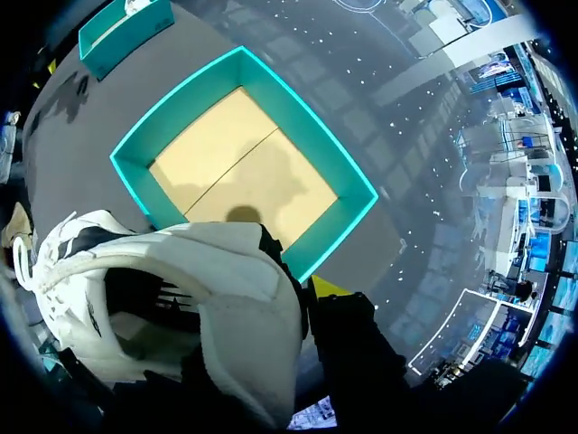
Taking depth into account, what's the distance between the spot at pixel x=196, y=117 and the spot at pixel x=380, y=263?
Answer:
about 60.6 cm
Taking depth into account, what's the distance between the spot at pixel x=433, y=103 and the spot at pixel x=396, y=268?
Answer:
about 68.3 cm
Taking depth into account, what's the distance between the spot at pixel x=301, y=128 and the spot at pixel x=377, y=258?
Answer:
about 39.7 cm
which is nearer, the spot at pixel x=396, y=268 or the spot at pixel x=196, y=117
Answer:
the spot at pixel x=196, y=117
